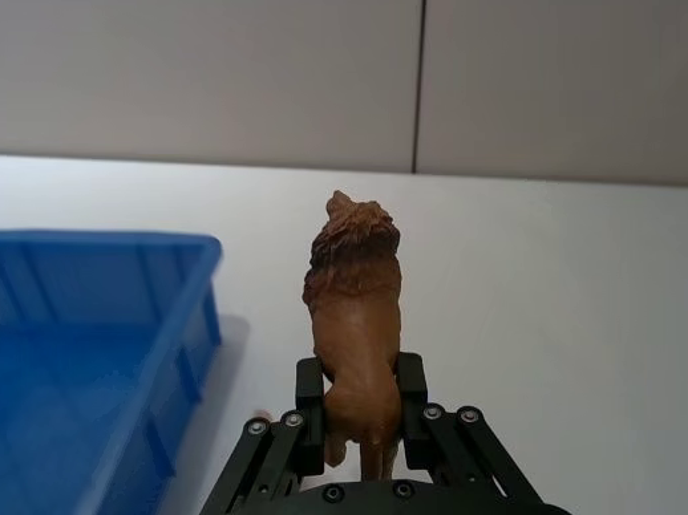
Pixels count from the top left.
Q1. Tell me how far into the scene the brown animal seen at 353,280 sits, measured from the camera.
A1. approximately 169 millimeters

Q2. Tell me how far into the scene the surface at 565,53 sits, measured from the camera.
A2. approximately 457 millimeters

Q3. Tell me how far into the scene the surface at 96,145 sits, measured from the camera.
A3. approximately 583 millimeters

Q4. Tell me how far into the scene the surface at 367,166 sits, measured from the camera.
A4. approximately 552 millimeters

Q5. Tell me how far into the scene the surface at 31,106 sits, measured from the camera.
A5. approximately 565 millimeters

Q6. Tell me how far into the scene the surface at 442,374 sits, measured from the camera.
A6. approximately 324 millimeters

